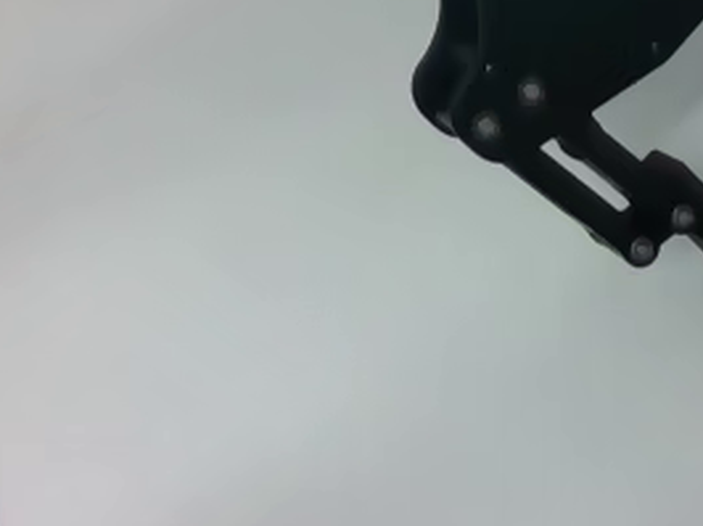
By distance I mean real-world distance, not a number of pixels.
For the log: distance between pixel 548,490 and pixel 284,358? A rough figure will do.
8 cm
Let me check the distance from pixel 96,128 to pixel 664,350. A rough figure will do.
19 cm
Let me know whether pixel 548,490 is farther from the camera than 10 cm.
yes
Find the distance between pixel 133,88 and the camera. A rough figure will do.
45 cm
